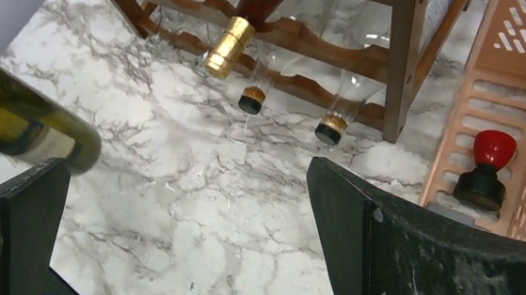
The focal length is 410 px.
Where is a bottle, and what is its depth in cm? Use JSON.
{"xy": [14, 121], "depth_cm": 37.5}
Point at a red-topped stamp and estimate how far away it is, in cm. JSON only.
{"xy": [490, 160], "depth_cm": 40.1}
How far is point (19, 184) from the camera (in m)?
0.113
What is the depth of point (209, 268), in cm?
47.9
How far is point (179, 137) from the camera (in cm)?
57.3
